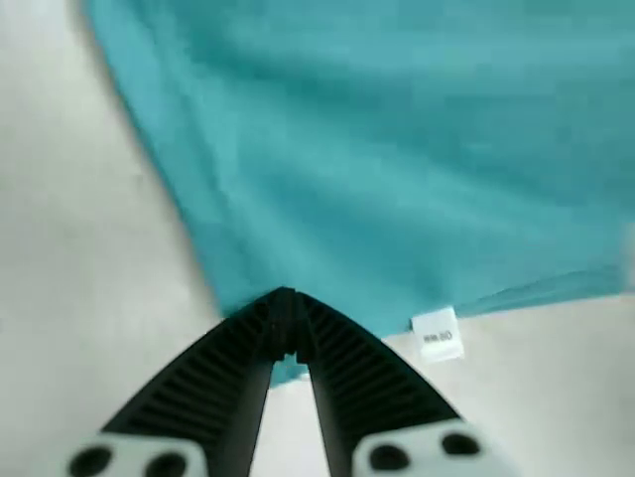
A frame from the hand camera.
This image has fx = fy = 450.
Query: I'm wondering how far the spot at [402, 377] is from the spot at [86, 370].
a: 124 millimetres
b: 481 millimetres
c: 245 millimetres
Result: a
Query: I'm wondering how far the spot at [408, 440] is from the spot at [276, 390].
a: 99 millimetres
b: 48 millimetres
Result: a
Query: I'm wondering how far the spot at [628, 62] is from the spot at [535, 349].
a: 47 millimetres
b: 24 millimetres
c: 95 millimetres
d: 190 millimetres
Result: c
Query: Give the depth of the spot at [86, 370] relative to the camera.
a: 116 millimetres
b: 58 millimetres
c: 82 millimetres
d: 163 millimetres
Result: d
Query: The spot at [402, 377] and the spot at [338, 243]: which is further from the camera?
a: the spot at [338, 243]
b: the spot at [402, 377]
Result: a
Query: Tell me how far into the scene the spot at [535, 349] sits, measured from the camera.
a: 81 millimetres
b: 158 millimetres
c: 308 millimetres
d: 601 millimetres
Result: b
